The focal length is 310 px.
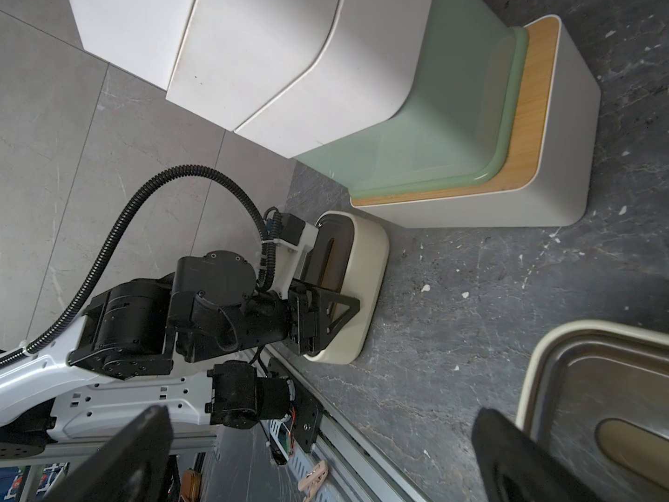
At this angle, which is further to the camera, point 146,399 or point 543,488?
point 146,399

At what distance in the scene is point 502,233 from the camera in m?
0.324

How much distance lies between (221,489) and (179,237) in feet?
1.756

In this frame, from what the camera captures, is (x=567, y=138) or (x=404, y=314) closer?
(x=567, y=138)

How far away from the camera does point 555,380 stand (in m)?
0.204

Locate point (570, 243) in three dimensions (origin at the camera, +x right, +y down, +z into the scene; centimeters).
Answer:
(20.2, -0.6, 27.5)

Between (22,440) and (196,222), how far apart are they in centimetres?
47.0

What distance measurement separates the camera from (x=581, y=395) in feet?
0.633

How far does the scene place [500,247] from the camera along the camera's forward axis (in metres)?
0.323

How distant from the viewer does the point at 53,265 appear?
60.3 cm

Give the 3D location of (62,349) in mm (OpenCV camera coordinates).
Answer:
(-260, 88, 293)

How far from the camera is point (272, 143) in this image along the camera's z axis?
0.287m

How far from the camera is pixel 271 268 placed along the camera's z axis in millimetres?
348

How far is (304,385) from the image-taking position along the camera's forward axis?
53.8 cm

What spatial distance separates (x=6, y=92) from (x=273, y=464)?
0.784m

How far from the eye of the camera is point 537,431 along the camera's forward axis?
0.675ft

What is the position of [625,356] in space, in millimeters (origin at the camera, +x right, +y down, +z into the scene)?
(162, 55, 181)

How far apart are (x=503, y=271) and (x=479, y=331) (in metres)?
0.061

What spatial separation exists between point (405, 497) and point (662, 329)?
0.908ft

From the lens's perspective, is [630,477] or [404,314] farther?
[404,314]

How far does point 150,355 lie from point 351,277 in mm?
242

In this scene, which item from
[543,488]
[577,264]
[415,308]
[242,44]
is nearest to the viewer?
[543,488]

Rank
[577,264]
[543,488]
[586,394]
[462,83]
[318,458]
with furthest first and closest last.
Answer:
[318,458] > [577,264] > [462,83] > [586,394] > [543,488]
